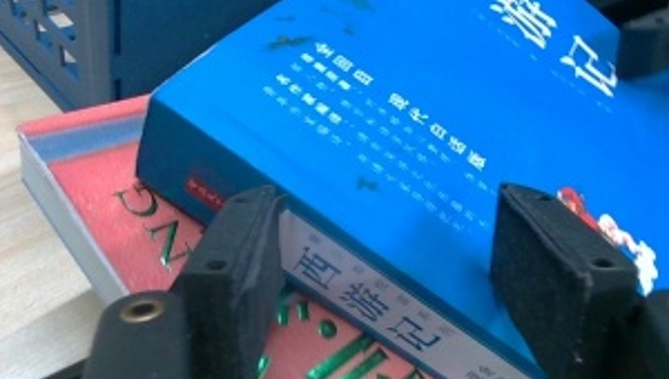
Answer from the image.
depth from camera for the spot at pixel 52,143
12.0 cm.

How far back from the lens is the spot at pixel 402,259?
9.2 cm.

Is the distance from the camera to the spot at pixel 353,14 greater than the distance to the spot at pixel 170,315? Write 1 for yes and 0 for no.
1

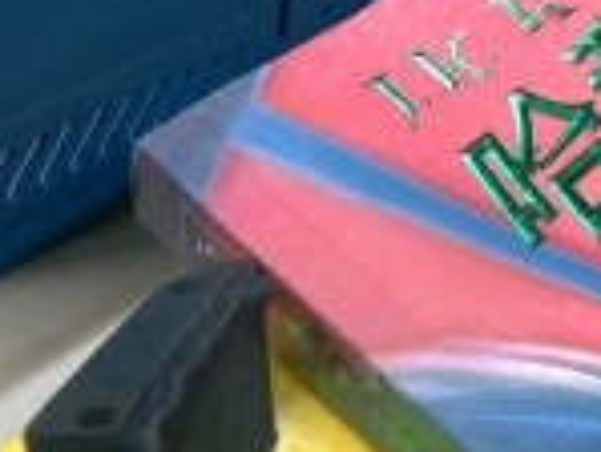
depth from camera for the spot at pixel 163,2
16.6 cm.

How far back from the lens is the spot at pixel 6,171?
16.8 cm.

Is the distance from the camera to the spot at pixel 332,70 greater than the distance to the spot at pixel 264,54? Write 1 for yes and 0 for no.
0

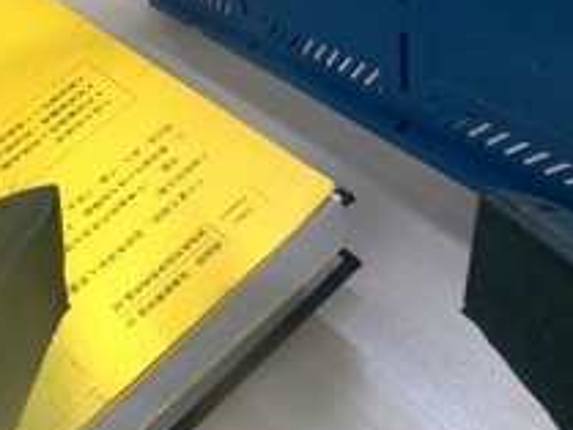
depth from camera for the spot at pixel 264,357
18.3 cm.

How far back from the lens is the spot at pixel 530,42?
15.7 cm.

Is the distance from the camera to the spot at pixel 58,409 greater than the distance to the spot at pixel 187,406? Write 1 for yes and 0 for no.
0

